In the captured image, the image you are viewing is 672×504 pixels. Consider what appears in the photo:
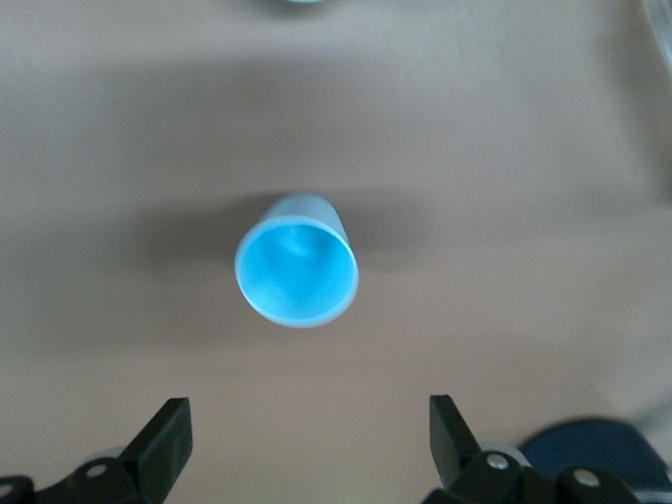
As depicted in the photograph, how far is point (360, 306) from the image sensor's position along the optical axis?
0.364m

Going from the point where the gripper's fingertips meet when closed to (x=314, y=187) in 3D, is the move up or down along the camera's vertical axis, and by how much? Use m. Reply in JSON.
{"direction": "up", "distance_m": 0.111}

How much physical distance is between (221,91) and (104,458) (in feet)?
0.803

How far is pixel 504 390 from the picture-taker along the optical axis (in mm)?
410

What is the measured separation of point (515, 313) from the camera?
1.208 ft

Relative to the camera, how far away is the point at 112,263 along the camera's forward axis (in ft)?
1.131

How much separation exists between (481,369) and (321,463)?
0.212 meters

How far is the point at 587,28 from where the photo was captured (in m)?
0.266

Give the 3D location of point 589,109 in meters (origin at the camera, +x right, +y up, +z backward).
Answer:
(0.180, 0.103, -0.289)

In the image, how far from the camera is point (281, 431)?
1.429 ft

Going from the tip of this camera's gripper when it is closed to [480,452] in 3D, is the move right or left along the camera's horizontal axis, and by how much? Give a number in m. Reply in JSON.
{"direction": "right", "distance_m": 0.050}

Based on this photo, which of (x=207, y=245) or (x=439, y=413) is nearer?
(x=439, y=413)

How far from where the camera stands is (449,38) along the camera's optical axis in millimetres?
269

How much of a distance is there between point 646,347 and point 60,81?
54.3 centimetres

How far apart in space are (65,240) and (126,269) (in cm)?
5.3

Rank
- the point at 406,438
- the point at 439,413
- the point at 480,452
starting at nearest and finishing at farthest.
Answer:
1. the point at 480,452
2. the point at 439,413
3. the point at 406,438

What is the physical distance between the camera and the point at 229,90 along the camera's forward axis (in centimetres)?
28.4

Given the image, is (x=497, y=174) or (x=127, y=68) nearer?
(x=127, y=68)

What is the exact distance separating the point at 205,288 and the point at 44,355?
0.603ft

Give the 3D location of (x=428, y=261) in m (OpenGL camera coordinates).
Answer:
(0.076, -0.007, -0.344)

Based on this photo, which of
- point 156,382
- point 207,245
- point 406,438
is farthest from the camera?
point 406,438

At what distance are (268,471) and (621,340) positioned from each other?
1.303ft

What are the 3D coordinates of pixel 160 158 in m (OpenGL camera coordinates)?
(-0.135, 0.072, -0.305)

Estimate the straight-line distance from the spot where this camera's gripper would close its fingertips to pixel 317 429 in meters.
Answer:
0.301

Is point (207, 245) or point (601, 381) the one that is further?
point (601, 381)

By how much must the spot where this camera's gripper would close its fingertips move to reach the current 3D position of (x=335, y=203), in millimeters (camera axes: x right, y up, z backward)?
(8, 100, -158)

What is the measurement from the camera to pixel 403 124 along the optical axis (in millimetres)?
294
